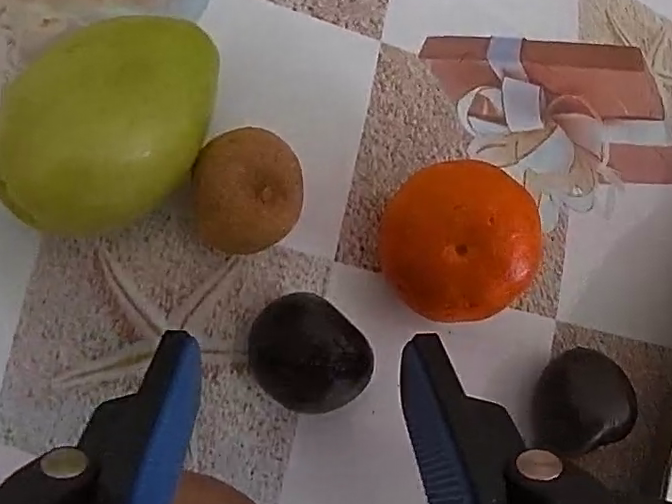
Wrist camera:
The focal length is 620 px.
Q: If a printer prints this photo starting from its bottom edge, which of the dark fruit at <311, 351> or the kiwi gets printed first? Answer in JSON.
A: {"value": "the dark fruit"}
Q: If I flick the green mango sideways toward whichever left-or-right border of the image is closest, does it go left or right? Answer in JSON.
A: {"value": "left"}
Q: Suppose the picture is reflected across a vertical line. Would the dark fruit at <311, 351> then sit to the right or left of the green mango? Answer in JSON.
A: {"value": "left"}
